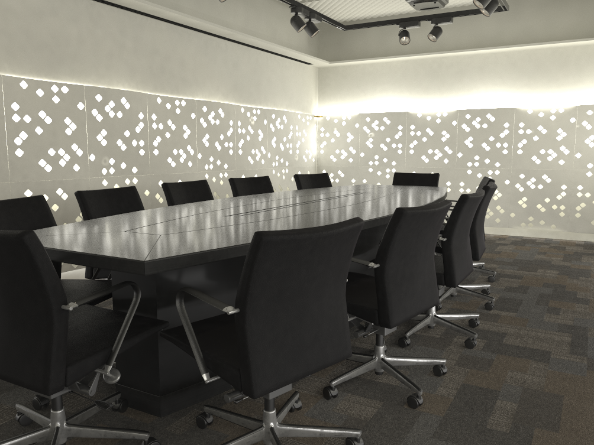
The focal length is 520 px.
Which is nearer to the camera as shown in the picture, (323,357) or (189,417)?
(323,357)

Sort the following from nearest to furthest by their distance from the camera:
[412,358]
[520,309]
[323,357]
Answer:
[323,357] < [412,358] < [520,309]

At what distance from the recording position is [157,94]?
4399 millimetres

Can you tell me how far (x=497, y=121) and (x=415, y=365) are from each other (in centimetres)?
414

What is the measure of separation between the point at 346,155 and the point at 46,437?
5.58m

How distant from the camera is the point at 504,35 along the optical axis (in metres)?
5.71

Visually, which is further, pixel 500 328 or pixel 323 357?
pixel 500 328

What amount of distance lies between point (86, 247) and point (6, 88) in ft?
7.08

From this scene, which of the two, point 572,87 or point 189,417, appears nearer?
point 189,417

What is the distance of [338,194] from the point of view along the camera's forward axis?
11.9 feet

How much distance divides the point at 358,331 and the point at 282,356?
2.31 ft

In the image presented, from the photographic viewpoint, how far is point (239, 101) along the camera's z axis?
540cm

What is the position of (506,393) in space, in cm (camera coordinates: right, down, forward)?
(83, 68, 207)

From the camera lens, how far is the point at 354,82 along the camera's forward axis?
6.63m

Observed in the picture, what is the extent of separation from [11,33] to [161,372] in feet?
8.44

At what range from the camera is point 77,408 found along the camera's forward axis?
1959 millimetres

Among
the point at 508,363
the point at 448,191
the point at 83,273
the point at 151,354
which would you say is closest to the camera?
the point at 151,354

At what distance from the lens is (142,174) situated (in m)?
4.24

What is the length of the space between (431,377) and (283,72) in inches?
182

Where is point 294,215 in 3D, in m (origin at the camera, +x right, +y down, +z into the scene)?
(-0.01, -0.03, 2.43)

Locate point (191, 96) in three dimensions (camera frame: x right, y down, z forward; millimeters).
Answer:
(-953, -1149, 4768)

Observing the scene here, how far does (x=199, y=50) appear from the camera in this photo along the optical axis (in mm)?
4810

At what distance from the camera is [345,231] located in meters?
1.48
